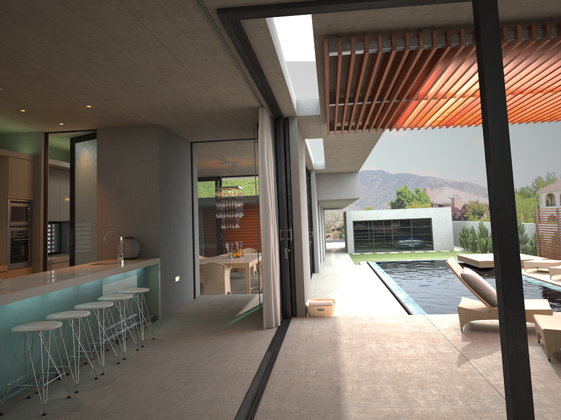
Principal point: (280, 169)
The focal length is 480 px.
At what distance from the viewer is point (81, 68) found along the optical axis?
472cm

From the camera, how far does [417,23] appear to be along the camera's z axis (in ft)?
13.0

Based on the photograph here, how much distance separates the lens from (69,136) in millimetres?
8229

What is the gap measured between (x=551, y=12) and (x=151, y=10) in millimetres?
3094

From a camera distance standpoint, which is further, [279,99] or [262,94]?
[279,99]

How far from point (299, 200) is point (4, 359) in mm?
4233

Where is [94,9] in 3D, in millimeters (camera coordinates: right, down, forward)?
(-1326, -1146, 3452)

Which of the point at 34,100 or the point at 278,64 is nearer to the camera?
the point at 278,64

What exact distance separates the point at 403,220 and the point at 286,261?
26.3 m

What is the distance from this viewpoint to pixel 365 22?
3.88 meters

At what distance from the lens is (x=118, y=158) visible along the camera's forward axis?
7.54 m

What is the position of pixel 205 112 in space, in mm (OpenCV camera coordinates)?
(-1068, -803, 6867)

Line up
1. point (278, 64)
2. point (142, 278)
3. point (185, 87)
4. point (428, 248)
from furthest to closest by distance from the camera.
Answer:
1. point (428, 248)
2. point (142, 278)
3. point (185, 87)
4. point (278, 64)

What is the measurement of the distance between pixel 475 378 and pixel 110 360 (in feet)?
11.8

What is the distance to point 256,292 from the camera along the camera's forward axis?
37.3 ft

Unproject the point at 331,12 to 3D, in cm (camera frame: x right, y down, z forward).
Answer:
(38, -116, 356)

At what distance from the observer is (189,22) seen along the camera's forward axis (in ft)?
12.3

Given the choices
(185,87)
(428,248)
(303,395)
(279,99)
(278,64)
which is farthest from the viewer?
(428,248)

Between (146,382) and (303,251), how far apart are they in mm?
3506

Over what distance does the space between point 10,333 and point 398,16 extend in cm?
414

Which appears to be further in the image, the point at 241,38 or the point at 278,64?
the point at 278,64

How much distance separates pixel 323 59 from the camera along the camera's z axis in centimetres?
476

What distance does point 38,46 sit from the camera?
411 cm
